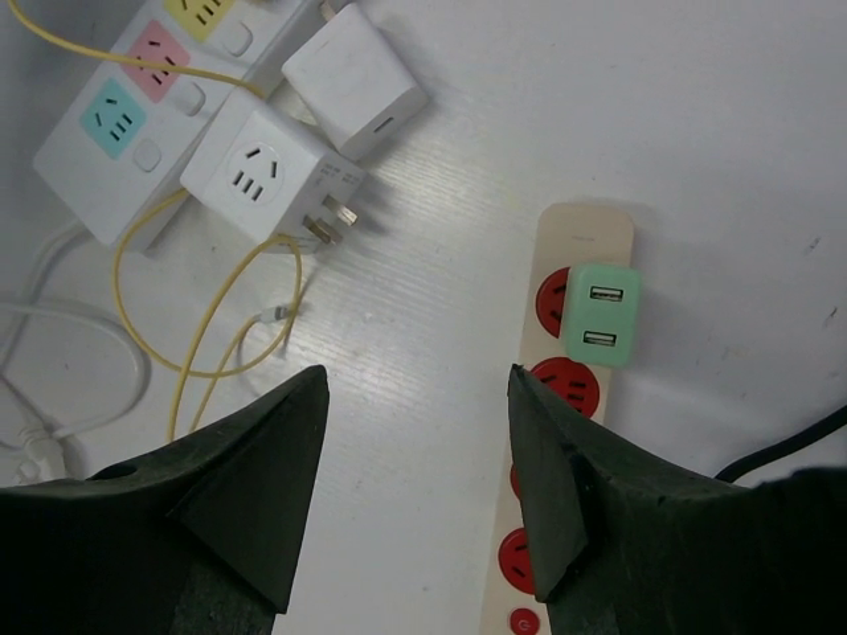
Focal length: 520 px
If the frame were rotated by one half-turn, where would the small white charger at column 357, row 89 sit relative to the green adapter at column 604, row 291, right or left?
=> right
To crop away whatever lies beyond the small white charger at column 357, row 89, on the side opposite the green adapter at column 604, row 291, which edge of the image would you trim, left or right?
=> left
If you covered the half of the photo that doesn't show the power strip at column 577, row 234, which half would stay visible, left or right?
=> right
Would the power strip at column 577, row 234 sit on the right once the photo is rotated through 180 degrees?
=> no
